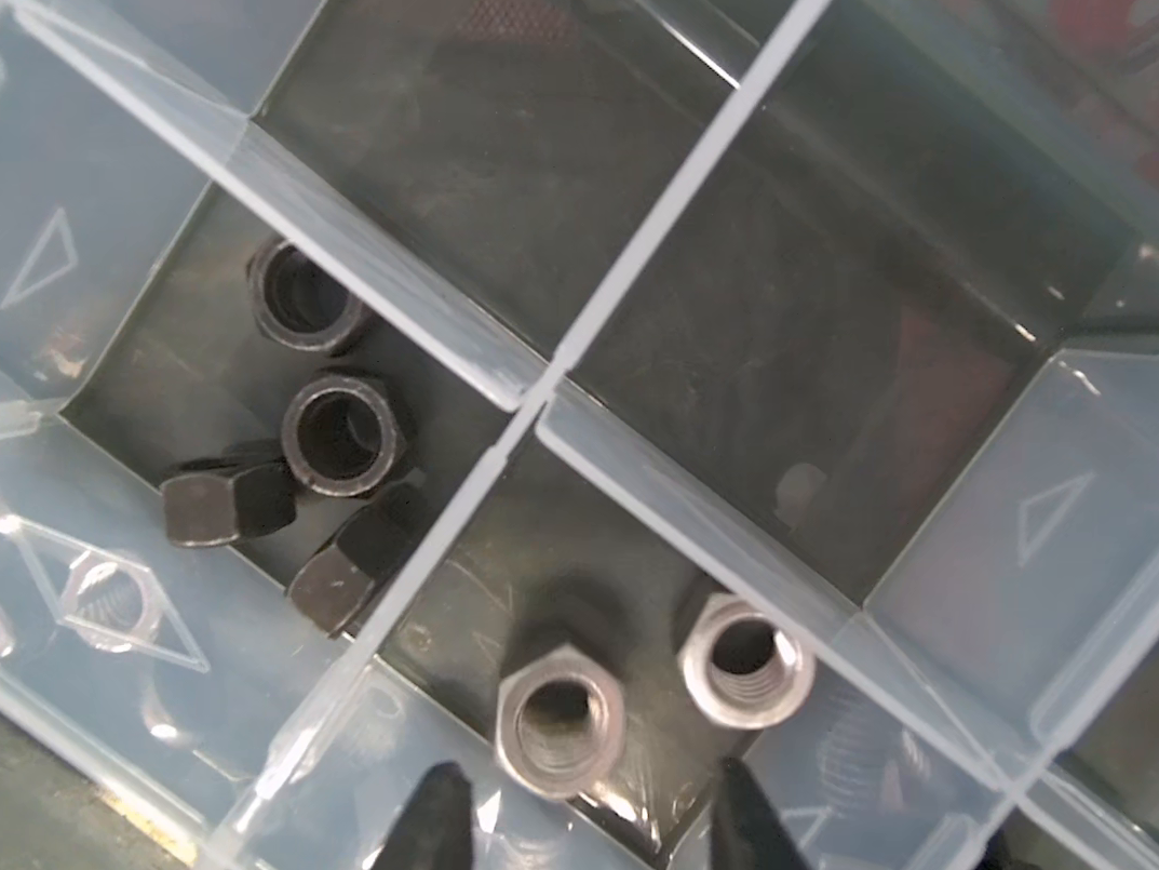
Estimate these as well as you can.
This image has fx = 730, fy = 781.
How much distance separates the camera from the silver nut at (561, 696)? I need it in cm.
about 14.1 centimetres

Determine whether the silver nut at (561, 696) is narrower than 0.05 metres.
yep

